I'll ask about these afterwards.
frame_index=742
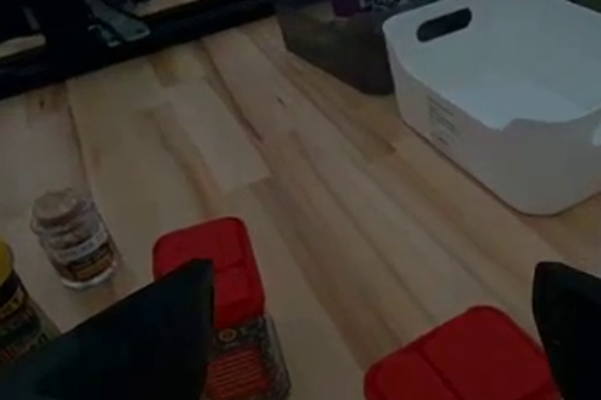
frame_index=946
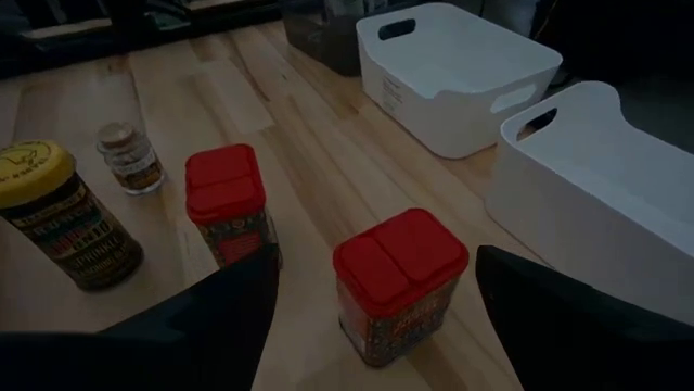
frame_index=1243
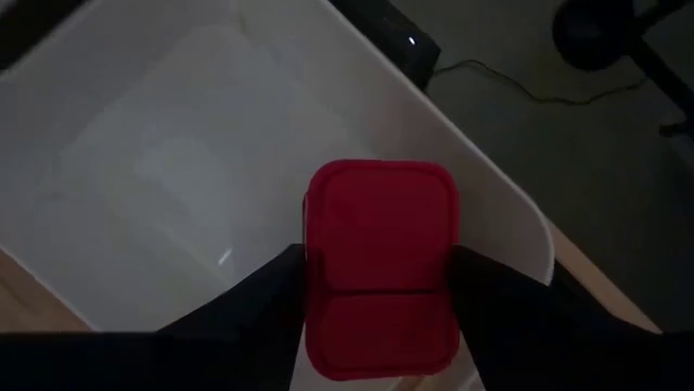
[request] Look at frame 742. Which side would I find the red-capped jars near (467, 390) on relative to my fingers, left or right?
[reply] Right
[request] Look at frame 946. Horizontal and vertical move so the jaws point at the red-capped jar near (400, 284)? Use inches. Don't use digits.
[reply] One inch to the right, two inches down
